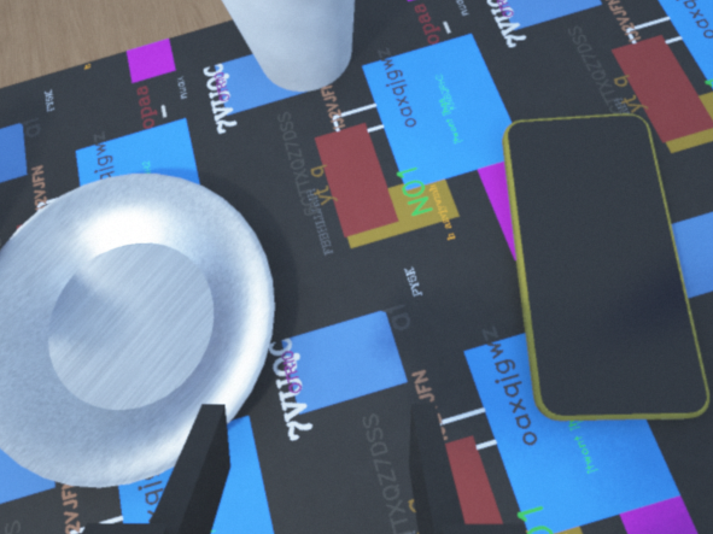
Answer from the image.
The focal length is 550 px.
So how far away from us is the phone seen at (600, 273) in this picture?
27.1 cm
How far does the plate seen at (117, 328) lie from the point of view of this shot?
28.5 cm
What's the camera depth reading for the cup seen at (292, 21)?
26.2 cm
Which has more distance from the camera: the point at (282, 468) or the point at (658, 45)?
the point at (658, 45)
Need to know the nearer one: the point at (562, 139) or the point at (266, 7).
the point at (266, 7)
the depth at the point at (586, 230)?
27.9 cm
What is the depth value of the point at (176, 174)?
31.6 cm
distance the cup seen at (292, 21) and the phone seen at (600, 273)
19.2 cm
